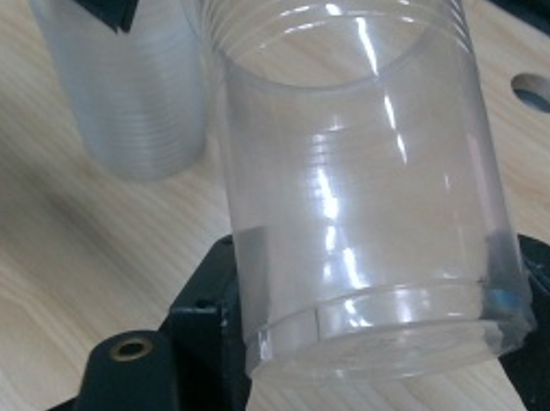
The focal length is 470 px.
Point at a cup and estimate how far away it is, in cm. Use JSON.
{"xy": [385, 288], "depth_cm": 6.5}
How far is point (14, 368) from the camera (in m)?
0.208
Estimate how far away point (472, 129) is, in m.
0.076
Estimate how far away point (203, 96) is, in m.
0.266
